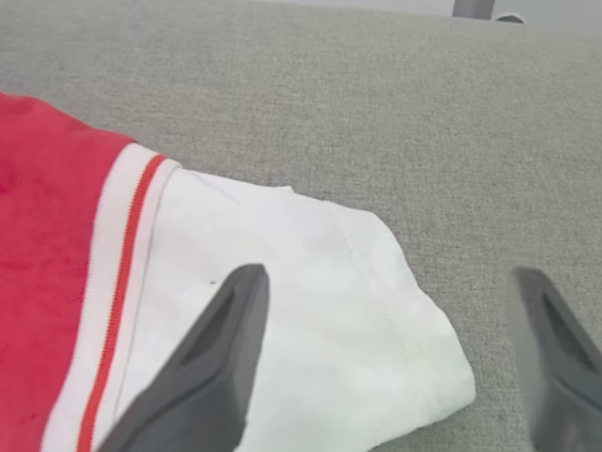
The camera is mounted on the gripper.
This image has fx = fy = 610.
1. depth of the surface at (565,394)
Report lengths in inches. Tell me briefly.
In this image, the depth of the surface at (565,394) is roughly 3.1 inches.
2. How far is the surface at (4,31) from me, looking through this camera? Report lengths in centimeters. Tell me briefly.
The estimated depth of the surface at (4,31) from the camera is 40.2 centimeters.
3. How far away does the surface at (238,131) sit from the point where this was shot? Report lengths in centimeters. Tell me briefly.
The surface at (238,131) is at a depth of 33.5 centimeters.
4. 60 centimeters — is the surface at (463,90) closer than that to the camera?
yes
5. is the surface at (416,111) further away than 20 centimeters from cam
yes
